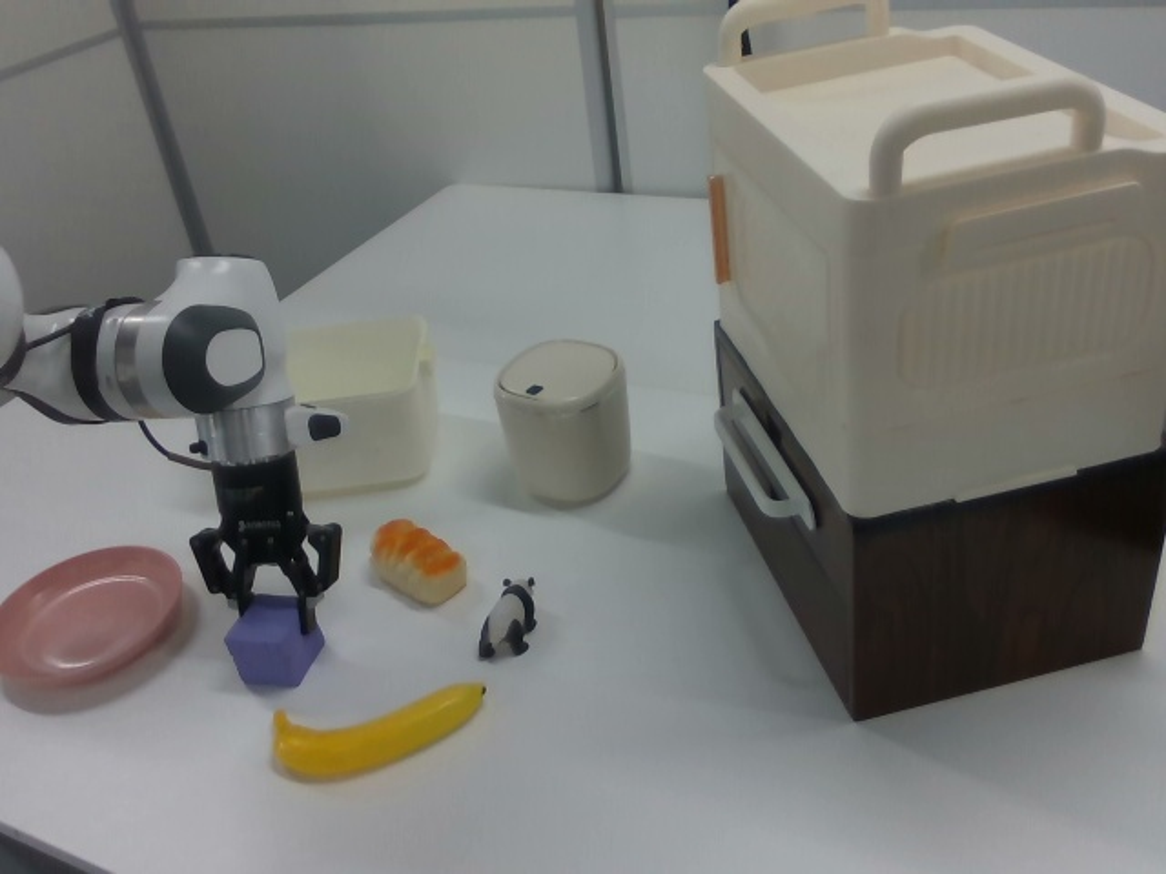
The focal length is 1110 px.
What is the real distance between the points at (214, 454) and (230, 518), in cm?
6.1
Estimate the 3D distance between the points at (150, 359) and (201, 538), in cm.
23.6
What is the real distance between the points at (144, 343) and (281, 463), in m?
0.185
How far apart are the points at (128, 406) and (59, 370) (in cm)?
6.1
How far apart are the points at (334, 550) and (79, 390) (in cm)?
26.6
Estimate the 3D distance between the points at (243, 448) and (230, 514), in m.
0.066
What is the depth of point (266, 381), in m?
0.974
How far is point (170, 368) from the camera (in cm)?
86.0
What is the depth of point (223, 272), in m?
0.935
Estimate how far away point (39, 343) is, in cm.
87.4
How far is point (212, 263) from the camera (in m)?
0.936
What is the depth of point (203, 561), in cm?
103.7
